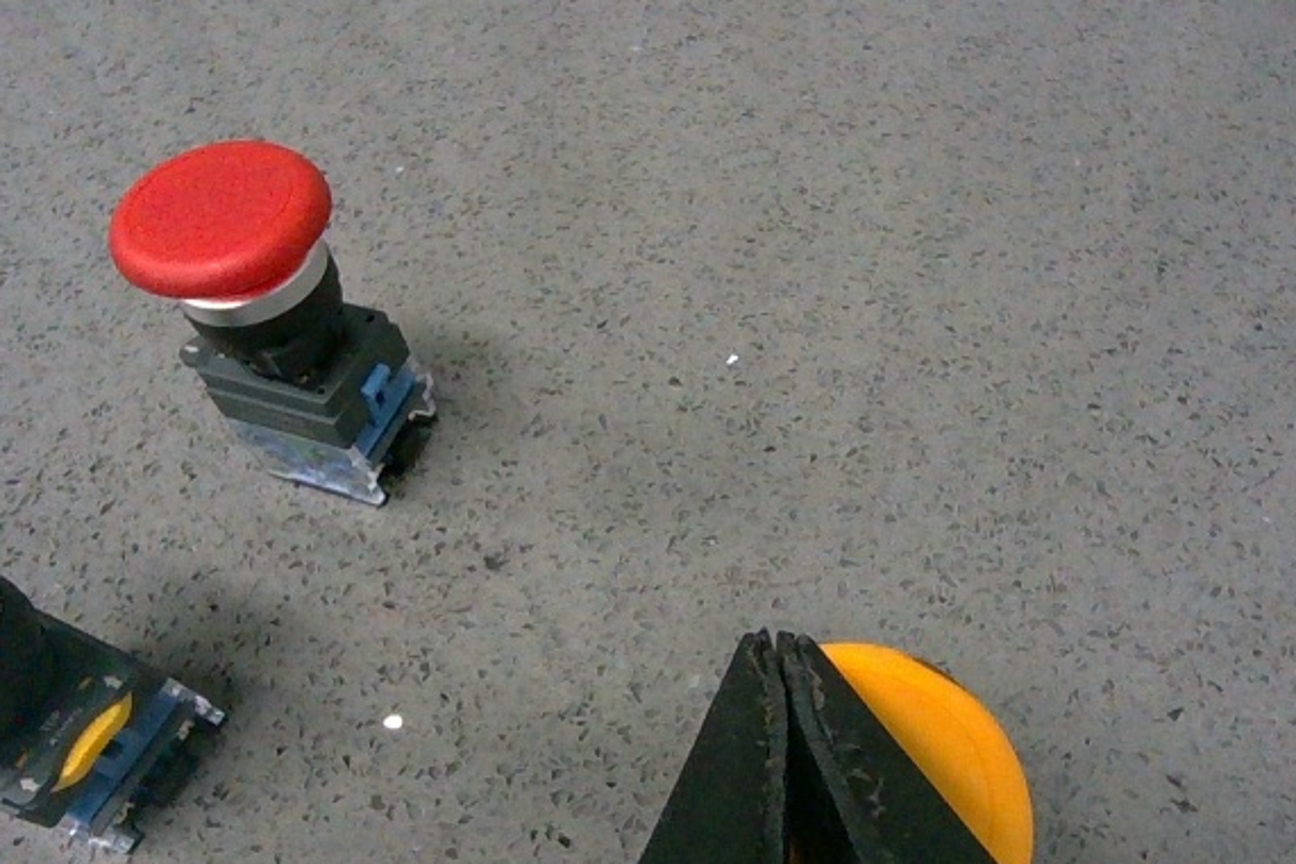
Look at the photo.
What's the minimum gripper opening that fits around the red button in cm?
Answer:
3.7 cm
